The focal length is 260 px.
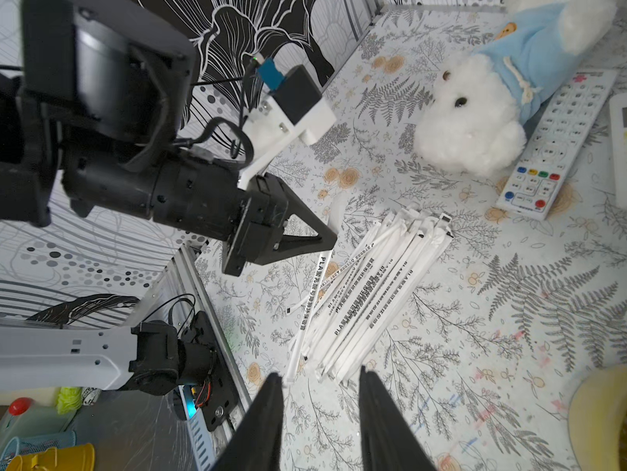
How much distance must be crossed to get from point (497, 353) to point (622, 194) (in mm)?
190

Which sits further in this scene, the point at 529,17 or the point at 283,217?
the point at 529,17

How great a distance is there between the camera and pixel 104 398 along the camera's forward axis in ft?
2.082

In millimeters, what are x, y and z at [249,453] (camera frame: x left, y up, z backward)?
(15, -46, -60)

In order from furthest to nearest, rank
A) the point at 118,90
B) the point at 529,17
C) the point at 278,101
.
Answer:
1. the point at 529,17
2. the point at 278,101
3. the point at 118,90

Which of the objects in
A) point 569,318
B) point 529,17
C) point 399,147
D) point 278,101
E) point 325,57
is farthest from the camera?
point 325,57

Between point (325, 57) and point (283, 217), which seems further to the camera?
point (325, 57)

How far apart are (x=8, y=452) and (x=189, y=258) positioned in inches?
20.17

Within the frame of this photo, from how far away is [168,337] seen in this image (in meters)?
0.418

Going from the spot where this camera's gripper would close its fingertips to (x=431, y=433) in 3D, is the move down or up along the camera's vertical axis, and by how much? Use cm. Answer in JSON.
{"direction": "down", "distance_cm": 14.8}

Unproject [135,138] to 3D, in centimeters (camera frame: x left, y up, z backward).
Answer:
(10.6, 5.4, -16.0)

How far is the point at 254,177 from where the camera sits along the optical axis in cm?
21.6

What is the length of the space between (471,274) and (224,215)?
0.286m

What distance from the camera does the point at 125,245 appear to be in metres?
0.622

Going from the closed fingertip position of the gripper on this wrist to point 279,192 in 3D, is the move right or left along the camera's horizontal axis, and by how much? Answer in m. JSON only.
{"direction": "left", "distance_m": 0.030}

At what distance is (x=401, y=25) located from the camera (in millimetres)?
537

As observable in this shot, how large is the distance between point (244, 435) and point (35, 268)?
724 millimetres

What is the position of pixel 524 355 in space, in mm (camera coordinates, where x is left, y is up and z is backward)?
(-214, -113, -261)

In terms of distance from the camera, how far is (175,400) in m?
0.502

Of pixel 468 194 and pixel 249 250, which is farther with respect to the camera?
pixel 468 194

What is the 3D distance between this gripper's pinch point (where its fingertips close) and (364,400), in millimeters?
17

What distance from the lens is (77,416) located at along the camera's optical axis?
67.3 centimetres

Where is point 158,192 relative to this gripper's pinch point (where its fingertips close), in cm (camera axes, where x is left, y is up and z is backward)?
(10.9, 7.8, -8.7)

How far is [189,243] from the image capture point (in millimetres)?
703

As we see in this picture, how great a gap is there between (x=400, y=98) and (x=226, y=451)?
0.523 metres

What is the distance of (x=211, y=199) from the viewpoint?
0.196m

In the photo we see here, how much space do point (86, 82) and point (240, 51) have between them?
0.488 m
